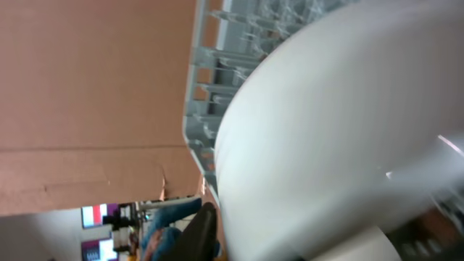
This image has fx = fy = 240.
Operator: What forward distance along the approach axis separates the fingertips from the grey dish rack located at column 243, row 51? I need it in cm.
Robot: about 33.3 centimetres
Operator: Which way should the end effector shift to line up with the grey dish rack, left or right?
Robot: right
